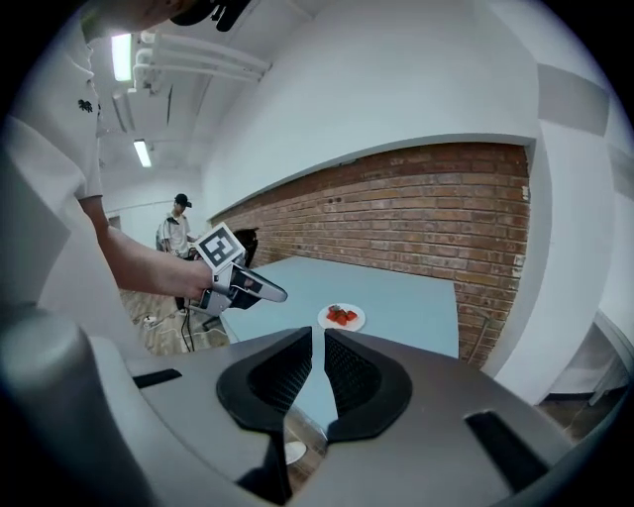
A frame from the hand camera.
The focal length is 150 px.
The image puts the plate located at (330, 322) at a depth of 43 cm.
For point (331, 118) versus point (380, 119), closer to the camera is point (380, 119).
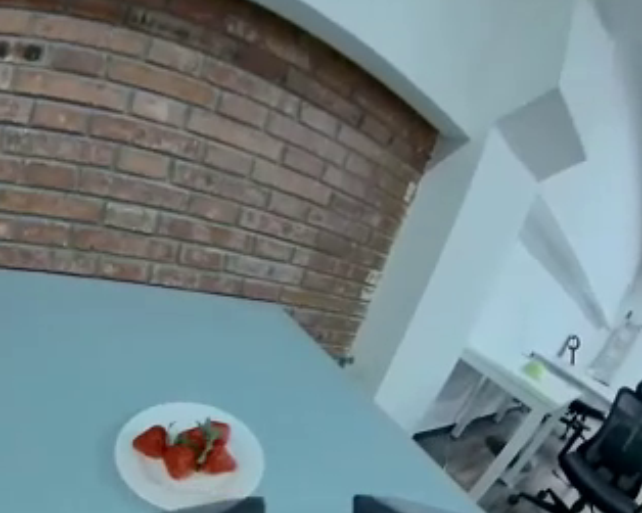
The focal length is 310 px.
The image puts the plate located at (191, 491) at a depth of 20 cm.
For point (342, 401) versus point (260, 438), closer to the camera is point (260, 438).
